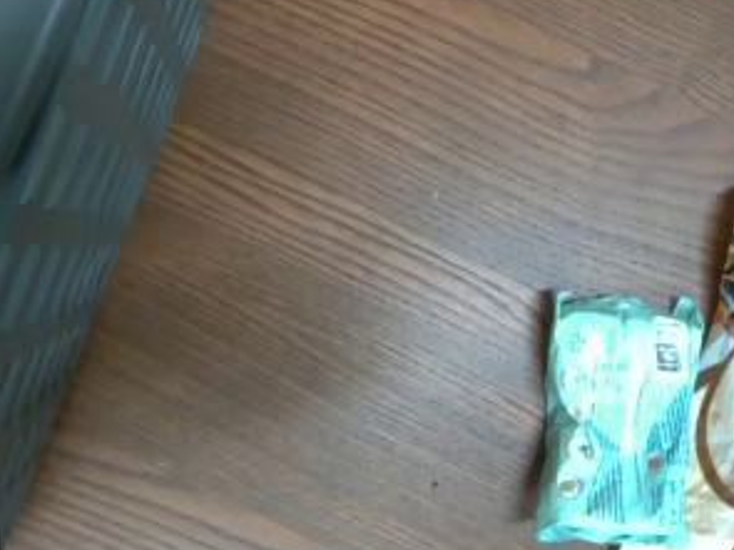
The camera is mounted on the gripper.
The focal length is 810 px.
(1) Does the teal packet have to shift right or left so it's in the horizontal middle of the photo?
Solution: Left
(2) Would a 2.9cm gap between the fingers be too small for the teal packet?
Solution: Yep
